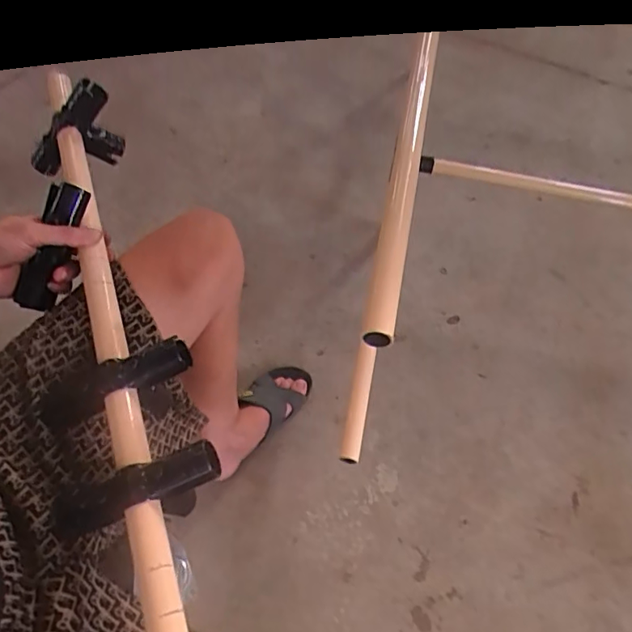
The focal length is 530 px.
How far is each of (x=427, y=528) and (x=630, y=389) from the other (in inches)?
20.45

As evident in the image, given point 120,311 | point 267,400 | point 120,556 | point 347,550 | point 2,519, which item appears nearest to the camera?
point 2,519

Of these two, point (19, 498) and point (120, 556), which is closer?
point (19, 498)

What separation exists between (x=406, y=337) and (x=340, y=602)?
0.493 m

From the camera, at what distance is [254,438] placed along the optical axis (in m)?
0.922

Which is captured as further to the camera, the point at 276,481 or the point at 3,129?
the point at 3,129

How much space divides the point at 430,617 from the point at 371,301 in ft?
1.775

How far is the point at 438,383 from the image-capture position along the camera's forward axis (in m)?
1.018

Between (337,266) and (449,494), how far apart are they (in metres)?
0.564

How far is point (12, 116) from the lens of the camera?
1240 millimetres

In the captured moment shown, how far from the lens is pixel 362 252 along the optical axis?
3.946 ft

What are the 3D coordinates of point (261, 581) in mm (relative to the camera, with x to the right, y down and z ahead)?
(-86, 422, 845)

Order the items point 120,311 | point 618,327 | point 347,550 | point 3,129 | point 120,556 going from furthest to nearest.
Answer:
point 3,129 > point 618,327 > point 347,550 > point 120,556 > point 120,311

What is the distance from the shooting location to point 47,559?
1.377 feet

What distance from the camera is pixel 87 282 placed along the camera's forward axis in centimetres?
52.1

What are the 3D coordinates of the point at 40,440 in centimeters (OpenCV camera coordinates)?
(-23.9, 10.8, 46.5)

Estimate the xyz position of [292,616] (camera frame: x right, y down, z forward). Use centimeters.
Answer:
(-3.6, 46.5, 82.0)

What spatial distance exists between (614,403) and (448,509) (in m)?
0.437

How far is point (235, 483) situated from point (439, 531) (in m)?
0.353

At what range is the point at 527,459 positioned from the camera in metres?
0.960

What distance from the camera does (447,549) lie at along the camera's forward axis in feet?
2.850

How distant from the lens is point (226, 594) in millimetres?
837

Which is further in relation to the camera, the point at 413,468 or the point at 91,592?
the point at 413,468
